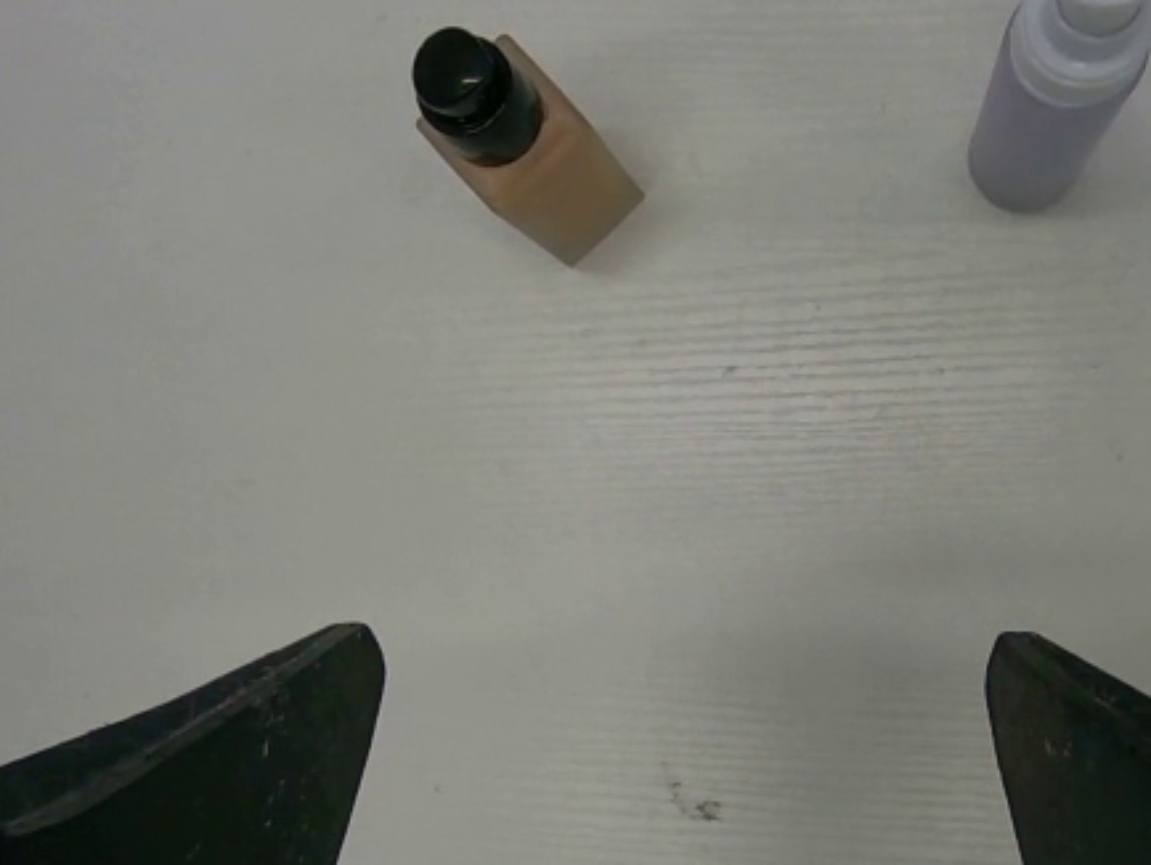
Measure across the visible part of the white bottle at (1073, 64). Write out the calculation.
Physical size ≈ 2.9 cm
Edge pixels: (1003, 41), (1137, 86)
Apparent size = sqrt((1137 - 1003)^2 + (86 - 41)^2) = 141 px
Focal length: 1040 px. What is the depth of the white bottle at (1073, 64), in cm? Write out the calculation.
Distance = focal length * physical size / apparent size = 1040 * 2.9 / 141 = 21.4 cm
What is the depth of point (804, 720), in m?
0.30
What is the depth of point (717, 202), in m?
0.30
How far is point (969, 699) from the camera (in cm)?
29.5
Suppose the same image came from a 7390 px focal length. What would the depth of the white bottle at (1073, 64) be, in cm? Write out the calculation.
Distance = focal length * physical size / apparent size = 7390 * 2.9 / 141 = 152.0 cm
